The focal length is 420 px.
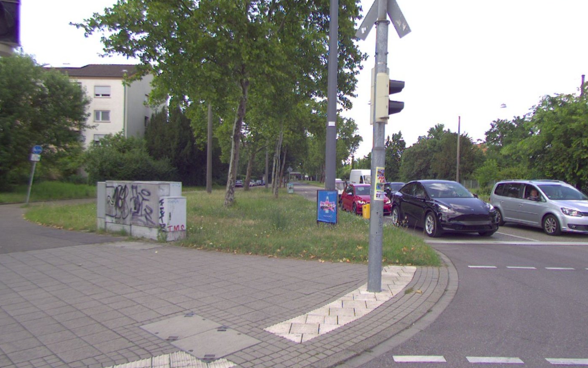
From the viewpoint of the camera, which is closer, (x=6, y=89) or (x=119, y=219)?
(x=119, y=219)

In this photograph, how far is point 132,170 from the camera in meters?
40.8

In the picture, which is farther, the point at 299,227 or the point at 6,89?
the point at 6,89

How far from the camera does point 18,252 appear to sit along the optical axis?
8.97 metres

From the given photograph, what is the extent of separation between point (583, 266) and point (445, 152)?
59890 mm

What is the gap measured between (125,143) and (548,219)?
4249 centimetres

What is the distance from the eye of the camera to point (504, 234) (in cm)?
1211

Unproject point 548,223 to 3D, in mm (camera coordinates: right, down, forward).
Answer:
(7670, 1149, 12309)

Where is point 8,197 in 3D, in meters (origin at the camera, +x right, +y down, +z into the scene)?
(-14.97, 0.70, 22.75)

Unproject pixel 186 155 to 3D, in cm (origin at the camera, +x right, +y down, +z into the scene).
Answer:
(-1273, -328, 5056)

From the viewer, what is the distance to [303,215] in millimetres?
15453

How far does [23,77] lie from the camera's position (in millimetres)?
25616

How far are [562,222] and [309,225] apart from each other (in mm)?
7429

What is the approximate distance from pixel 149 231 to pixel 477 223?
8.71 m

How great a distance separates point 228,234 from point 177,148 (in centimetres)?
4255

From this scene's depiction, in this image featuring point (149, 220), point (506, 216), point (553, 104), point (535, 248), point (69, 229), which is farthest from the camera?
point (553, 104)

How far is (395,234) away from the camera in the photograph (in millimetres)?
10216

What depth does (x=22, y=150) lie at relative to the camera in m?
25.5

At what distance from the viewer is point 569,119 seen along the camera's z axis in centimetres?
3107

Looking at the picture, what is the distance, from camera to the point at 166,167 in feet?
158

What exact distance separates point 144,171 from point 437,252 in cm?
3842

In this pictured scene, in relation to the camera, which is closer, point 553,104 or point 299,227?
point 299,227

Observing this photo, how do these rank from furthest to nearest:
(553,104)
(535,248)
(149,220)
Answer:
(553,104), (149,220), (535,248)
